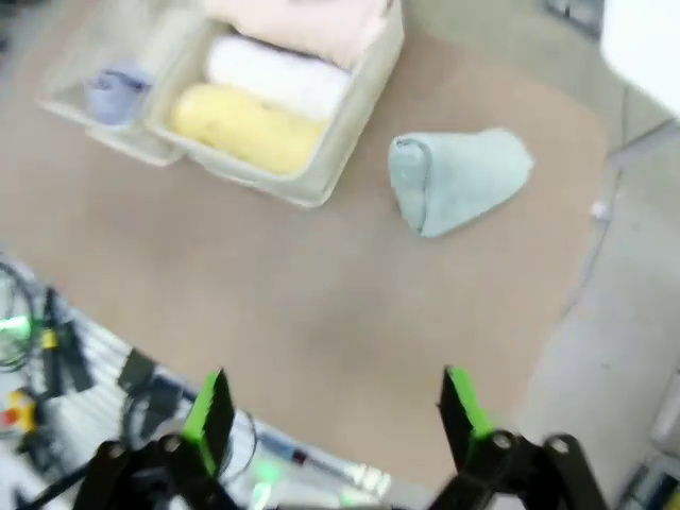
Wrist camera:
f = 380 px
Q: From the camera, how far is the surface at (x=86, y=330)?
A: ~68.3 centimeters
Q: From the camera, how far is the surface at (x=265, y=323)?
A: ~49.5 centimeters
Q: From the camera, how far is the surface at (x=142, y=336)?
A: ~51.2 centimeters
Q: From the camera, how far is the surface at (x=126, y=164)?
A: ~53.0 centimeters
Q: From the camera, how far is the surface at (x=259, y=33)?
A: ~39.7 centimeters
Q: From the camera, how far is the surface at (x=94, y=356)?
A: ~67.8 centimeters
